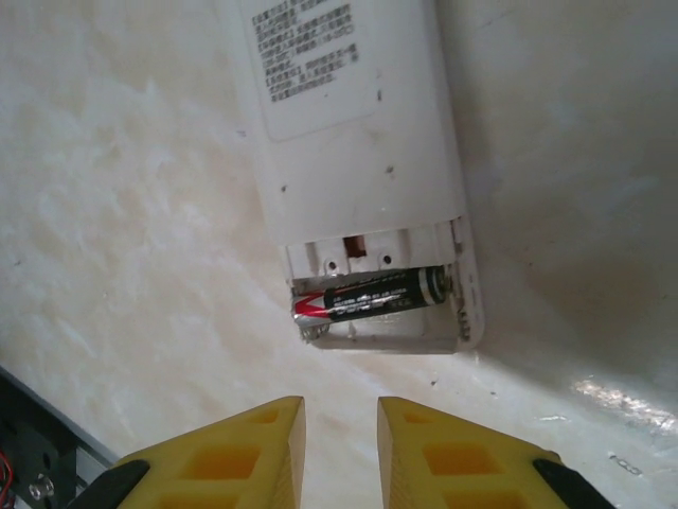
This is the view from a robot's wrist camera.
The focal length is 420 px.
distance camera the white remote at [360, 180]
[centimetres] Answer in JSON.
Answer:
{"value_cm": 9.8}
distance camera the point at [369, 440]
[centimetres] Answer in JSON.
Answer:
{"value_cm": 13.7}
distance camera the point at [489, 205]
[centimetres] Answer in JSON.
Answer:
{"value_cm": 10.3}
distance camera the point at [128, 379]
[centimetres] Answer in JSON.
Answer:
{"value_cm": 19.0}
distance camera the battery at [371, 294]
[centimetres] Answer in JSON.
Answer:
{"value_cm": 10.7}
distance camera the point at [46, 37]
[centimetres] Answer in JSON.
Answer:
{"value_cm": 16.0}
